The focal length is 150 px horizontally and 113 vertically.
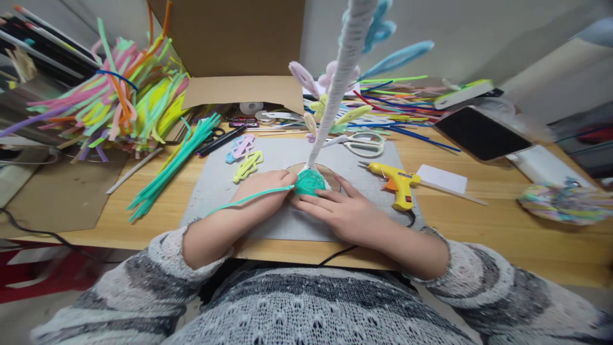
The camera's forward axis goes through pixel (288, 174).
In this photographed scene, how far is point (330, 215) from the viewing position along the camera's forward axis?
217mm

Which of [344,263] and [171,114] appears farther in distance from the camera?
[171,114]

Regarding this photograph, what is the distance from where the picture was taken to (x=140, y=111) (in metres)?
0.33

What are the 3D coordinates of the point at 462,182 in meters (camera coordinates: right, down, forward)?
(0.363, 0.022, 0.318)

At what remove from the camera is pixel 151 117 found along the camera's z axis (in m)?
0.34

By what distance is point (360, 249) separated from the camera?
0.805ft

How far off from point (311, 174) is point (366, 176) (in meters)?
0.12

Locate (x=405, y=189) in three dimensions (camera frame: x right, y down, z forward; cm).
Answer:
(22.2, 3.8, 29.1)

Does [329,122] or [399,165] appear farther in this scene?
[399,165]

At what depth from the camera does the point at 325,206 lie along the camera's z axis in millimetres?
228

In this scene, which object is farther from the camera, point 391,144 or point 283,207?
point 391,144

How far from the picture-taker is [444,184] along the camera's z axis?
0.32 metres

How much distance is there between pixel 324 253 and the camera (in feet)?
0.83

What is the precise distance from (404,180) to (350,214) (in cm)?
17.3

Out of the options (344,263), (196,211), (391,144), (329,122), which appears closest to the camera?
(329,122)

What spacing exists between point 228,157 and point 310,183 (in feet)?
0.66

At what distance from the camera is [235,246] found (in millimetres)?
261

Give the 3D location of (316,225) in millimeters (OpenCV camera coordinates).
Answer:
(50, 122, 276)

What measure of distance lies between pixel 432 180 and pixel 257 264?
0.43 m

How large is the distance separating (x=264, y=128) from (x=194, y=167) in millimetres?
215

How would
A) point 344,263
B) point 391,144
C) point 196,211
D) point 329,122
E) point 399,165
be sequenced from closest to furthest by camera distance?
point 329,122, point 344,263, point 196,211, point 399,165, point 391,144

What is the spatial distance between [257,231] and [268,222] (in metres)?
0.03

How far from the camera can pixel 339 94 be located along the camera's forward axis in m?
0.14
